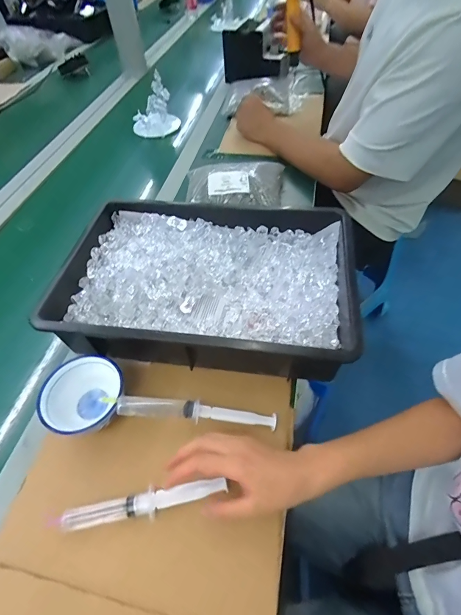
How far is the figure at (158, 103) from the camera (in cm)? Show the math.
Edges: (155, 69), (155, 138)
Actual size ≈ 20.1 cm
Size in the image = 138 − 69 = 69 px
Focal length ≈ 330 px
Depth = focal length × actual size ÷ size in the image = 330 × 20.1 ÷ 69 = 96.1 cm
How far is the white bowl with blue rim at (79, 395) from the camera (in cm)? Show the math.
Edges: (38, 395), (121, 395)
Actual size ≈ 10.6 cm
Size in the image = 121 − 38 = 83 px
Depth = focal length × actual size ÷ size in the image = 330 × 10.6 ÷ 83 = 42.1 cm
